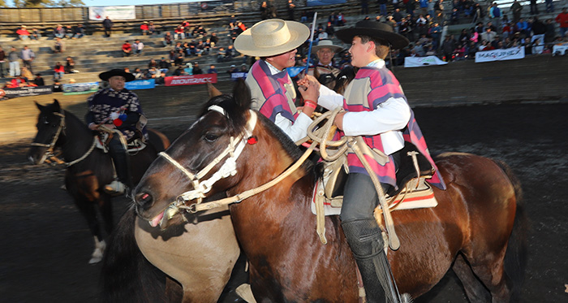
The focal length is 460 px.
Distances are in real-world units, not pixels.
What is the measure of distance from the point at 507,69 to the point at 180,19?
2401cm

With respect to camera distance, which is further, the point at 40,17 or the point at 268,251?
the point at 40,17

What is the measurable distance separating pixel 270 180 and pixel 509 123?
1167cm

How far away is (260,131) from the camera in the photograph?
3.00 metres

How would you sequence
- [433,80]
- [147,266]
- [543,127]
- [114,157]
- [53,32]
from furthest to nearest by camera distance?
[53,32], [433,80], [543,127], [114,157], [147,266]

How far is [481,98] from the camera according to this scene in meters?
16.8

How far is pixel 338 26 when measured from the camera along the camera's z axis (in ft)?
90.3

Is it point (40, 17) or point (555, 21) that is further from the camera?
point (40, 17)

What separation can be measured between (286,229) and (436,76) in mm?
16599

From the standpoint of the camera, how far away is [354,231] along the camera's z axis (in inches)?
117

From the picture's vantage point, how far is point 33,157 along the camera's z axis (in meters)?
6.82

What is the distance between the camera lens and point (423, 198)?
3.35 meters

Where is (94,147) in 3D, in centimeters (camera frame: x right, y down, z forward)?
(-283, -6, 691)

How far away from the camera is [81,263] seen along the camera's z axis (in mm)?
6266

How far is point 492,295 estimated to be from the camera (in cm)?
390

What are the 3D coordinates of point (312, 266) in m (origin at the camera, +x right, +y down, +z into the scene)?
(0.19, 0.76, 3.04)

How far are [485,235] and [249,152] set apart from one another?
2.12 metres

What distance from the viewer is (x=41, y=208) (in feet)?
29.2

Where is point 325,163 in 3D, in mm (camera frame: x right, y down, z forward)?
(296, 86, 3281)

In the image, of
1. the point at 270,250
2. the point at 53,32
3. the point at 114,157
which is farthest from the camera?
the point at 53,32

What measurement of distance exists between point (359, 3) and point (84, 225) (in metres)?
26.7

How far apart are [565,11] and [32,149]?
20.3m

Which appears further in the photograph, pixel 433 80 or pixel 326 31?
pixel 326 31
